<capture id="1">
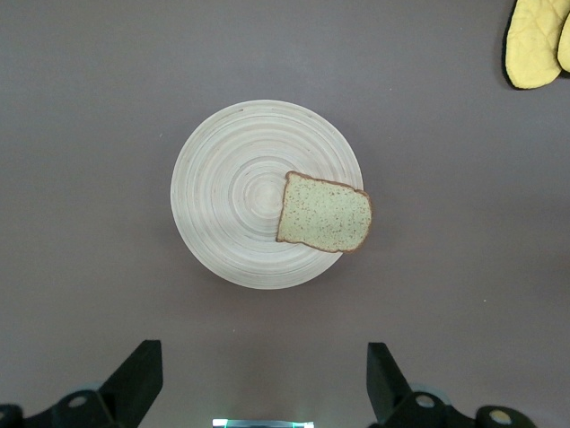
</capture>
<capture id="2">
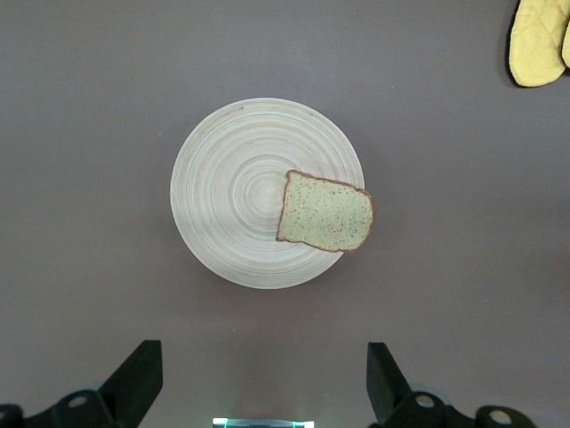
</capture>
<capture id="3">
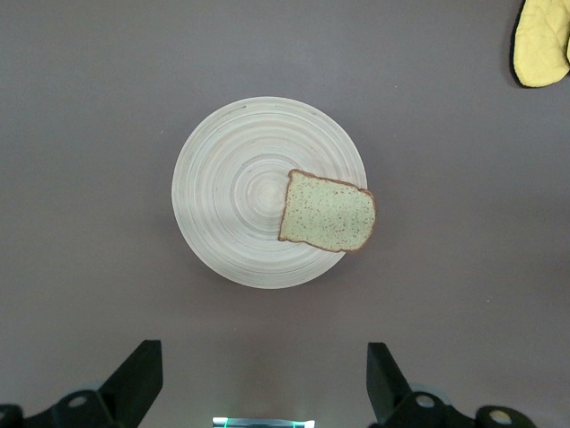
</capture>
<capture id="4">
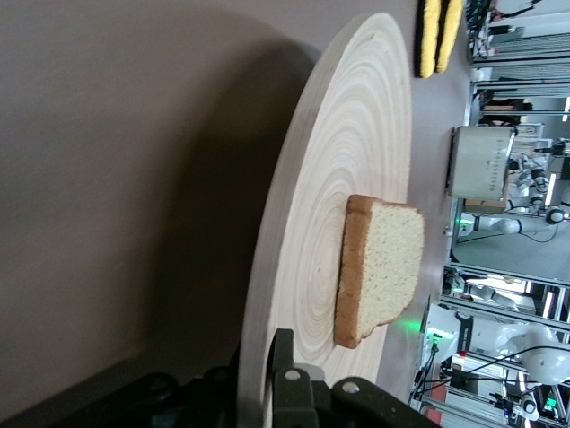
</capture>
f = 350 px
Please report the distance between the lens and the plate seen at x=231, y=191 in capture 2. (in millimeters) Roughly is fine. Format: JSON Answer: {"estimate_mm": 564}
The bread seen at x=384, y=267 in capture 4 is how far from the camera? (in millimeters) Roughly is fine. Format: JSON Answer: {"estimate_mm": 278}
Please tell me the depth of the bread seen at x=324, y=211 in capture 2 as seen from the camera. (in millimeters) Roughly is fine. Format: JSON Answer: {"estimate_mm": 538}
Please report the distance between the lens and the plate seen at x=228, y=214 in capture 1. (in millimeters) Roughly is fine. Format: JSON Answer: {"estimate_mm": 574}
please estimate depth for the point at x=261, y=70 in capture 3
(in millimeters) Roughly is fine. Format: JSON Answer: {"estimate_mm": 533}
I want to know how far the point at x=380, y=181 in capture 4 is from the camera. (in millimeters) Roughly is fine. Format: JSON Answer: {"estimate_mm": 294}
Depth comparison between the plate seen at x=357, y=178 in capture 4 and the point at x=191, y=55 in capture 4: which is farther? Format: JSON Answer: {"estimate": "plate seen at x=357, y=178 in capture 4"}
